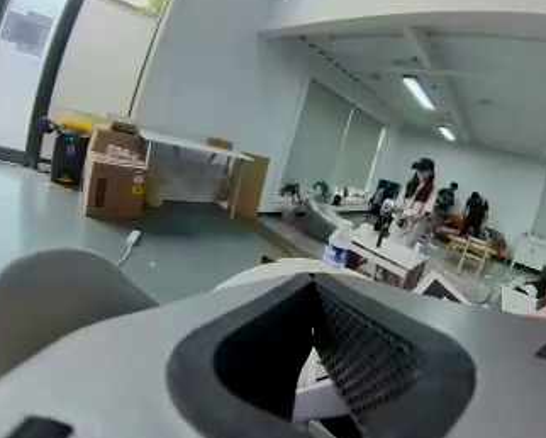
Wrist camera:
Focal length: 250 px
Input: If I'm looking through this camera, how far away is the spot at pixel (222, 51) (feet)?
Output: Roughly 8.9 feet.
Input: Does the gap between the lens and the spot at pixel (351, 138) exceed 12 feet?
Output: yes
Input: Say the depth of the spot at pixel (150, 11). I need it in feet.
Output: Roughly 7.3 feet.
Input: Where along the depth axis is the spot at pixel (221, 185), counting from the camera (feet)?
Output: 11.1 feet.
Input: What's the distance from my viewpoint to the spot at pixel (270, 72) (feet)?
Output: Approximately 10.6 feet.
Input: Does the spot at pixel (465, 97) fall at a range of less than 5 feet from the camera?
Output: no
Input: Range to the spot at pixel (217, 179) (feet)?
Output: Looks like 10.9 feet.
